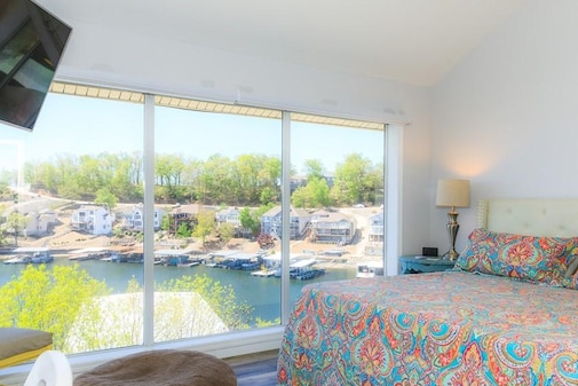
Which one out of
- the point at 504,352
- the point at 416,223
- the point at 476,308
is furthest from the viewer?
the point at 416,223

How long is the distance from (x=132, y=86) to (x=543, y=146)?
313cm

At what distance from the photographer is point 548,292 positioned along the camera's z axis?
8.85ft

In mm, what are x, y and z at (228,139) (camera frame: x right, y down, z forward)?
(-487, -432, 3830)

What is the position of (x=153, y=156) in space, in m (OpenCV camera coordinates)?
(-0.99, -0.27, 3.51)

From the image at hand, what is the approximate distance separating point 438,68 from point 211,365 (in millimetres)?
3323

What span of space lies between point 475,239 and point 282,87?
6.37ft

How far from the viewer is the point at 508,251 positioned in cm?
326

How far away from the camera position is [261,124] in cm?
398

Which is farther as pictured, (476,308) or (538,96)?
(538,96)

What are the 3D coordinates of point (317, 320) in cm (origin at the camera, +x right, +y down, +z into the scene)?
(17, 76, 279)

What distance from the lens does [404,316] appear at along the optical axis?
2.26 m

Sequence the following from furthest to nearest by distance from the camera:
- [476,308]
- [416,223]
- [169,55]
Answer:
1. [416,223]
2. [169,55]
3. [476,308]

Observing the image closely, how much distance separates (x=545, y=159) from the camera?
12.1ft

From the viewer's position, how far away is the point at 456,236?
171 inches

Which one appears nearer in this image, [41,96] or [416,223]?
[41,96]

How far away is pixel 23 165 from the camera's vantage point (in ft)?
10.1

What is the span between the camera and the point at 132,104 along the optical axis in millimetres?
3451

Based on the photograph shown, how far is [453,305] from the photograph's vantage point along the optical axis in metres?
2.32

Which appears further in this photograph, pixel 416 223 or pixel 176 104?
pixel 416 223

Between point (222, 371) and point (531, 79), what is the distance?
3.24 meters

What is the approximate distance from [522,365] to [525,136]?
2.64 m

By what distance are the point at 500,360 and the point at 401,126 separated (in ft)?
10.0
